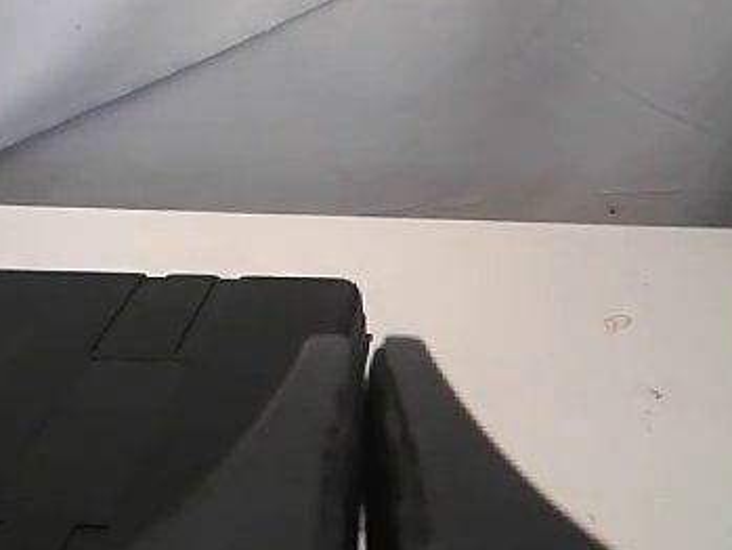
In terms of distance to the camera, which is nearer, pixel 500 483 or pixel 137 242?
pixel 500 483

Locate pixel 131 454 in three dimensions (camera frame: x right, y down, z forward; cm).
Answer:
(-9.0, 6.8, 40.2)

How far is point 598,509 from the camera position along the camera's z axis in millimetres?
453

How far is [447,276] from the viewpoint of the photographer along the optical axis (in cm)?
64.1

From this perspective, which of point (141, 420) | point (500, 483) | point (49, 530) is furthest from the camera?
point (141, 420)

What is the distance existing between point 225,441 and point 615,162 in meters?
0.64

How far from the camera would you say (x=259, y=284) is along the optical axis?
516mm

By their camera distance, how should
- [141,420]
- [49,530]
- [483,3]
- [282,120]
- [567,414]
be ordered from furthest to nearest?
1. [282,120]
2. [483,3]
3. [567,414]
4. [141,420]
5. [49,530]

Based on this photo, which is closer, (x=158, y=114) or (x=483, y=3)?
(x=483, y=3)

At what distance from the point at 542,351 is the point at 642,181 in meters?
0.45

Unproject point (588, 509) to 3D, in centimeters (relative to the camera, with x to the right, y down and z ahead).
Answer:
(9.4, 9.8, 45.3)

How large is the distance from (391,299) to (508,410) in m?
0.12

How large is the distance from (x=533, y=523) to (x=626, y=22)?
2.856 feet

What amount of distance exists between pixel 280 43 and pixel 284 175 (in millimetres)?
132

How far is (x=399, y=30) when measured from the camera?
0.91 meters

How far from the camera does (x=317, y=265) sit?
0.66 metres

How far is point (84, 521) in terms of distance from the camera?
1.217ft

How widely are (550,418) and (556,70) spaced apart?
1.590 feet

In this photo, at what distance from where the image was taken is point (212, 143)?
976mm

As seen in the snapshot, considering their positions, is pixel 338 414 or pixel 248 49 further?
pixel 248 49

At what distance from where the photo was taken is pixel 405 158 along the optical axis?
0.97 meters

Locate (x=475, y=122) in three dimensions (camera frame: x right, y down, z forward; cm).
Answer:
(10.1, -14.0, 94.6)

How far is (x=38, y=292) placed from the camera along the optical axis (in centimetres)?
52.0
